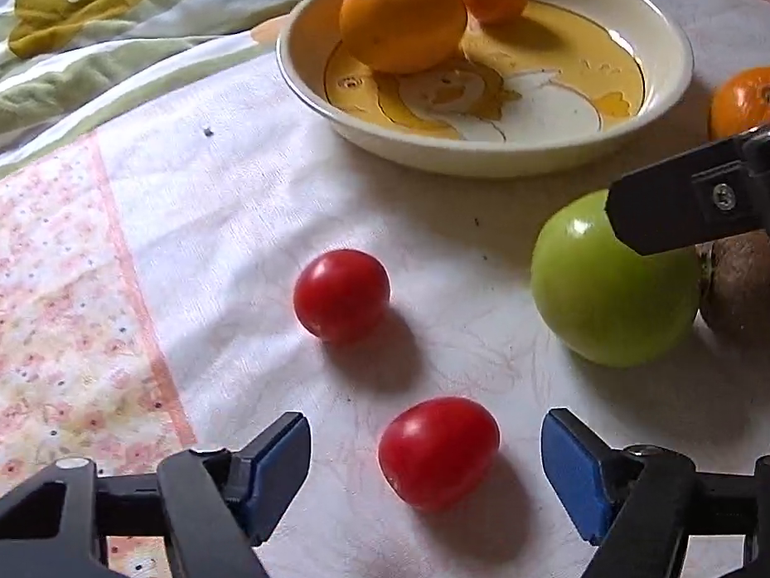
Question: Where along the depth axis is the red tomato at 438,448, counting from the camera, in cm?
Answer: 14.7

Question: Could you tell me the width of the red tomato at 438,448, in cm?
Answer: 3.3

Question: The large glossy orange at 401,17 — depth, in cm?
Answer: 26.8

